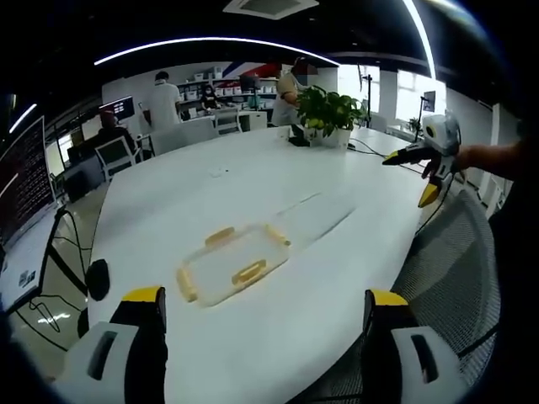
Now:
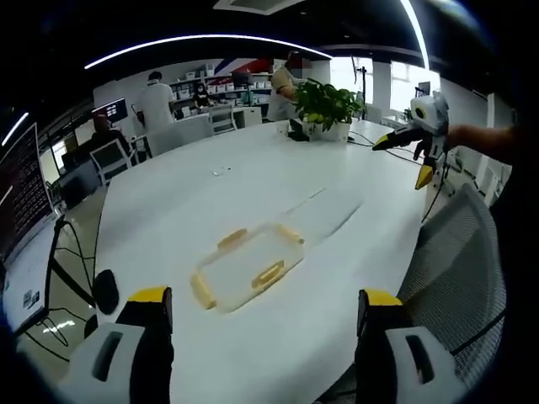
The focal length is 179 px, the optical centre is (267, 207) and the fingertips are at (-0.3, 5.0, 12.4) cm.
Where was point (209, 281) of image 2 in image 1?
[193, 275]
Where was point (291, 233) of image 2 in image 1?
[278, 235]
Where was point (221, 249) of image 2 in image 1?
[209, 246]
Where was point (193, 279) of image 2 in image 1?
[178, 273]
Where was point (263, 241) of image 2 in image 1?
[250, 240]
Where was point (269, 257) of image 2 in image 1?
[252, 257]
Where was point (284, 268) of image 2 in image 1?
[266, 267]
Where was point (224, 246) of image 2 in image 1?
[211, 242]
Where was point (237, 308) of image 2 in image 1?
[217, 303]
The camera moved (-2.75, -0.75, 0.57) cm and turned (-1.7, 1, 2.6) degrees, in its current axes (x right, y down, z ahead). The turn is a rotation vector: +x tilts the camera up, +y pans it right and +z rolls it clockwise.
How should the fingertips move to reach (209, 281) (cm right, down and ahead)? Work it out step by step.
Same point in image 1: (193, 275)
Lens distortion: too large to triangulate
Depth ≈ 26.3 cm
Right of the camera ≈ -9.5 cm
Down from the camera ≈ 12.0 cm
From the fingertips = (right, down, depth) − fingertips = (-9.5, 12.0, 26.3) − (-0.3, 5.0, 12.4) = (-9.2, 7.0, 13.9) cm
Between the fingers? no
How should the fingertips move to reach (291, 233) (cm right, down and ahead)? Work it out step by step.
Same point in image 1: (278, 235)
Lens distortion: small
Corrected for the turn = (278, 235) rotated by (1.7, -1, -2.6) degrees = (276, 229)
Disparity in x = 276 − 291 = -15 px
Pixels from centre = 276 − 267 = 9 px
Depth = (focal length × move right − pixels from centre × move ahead) ÷ disparity = (179 × (-2.75) − 9 × 0.57) ÷ (-15) = (-492.25 − 5.13) ÷ (-15) = -497.38 ÷ (-15) = 33.2 cm
Right of the camera ≈ 4.6 cm
Down from the camera ≈ 4.9 cm
From the fingertips = (right, down, depth) − fingertips = (4.6, 4.9, 33.2) − (-0.3, 5.0, 12.4) = (4.9, -0.1, 20.8) cm
Between the fingers? no
